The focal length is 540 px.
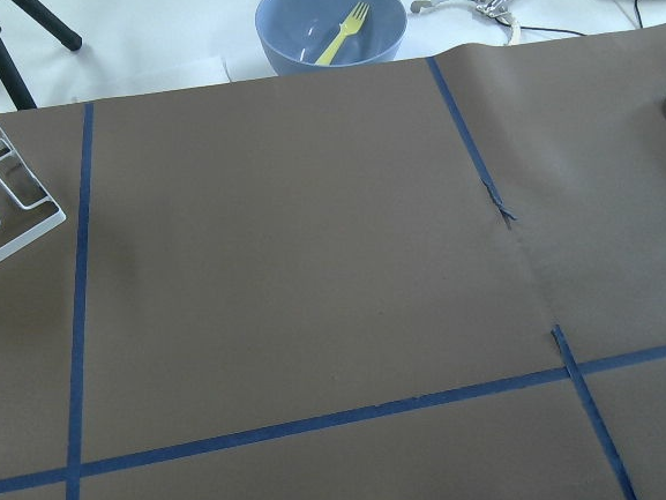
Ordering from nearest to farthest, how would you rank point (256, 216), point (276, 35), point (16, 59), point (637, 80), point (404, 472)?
point (404, 472), point (256, 216), point (637, 80), point (276, 35), point (16, 59)

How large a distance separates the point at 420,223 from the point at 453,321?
0.10m

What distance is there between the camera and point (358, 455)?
406mm

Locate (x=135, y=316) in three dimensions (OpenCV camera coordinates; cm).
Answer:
(-17.1, 5.8, 46.1)

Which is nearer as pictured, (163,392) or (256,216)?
(163,392)

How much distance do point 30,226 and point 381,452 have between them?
1.243 ft

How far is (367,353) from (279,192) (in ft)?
0.61

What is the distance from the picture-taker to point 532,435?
1.367 ft

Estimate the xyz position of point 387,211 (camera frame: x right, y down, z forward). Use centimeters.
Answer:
(5.3, -3.7, 52.6)

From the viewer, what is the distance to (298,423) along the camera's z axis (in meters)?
0.42

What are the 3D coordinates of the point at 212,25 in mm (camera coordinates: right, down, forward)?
(-184, -343, 822)

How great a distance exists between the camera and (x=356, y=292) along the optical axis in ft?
1.57

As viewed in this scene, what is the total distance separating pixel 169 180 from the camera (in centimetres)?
53.9

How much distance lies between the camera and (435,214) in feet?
1.72

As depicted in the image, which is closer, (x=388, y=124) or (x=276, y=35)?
(x=388, y=124)

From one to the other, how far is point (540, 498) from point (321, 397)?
176 millimetres

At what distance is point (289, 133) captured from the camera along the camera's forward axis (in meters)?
0.58

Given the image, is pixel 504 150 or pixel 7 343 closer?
pixel 7 343

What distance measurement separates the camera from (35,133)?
56.7cm

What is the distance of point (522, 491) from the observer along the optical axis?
1.297ft

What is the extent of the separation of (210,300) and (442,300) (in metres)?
0.20

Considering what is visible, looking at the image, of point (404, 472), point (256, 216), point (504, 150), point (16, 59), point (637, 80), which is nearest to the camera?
point (404, 472)

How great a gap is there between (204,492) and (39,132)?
1.364ft
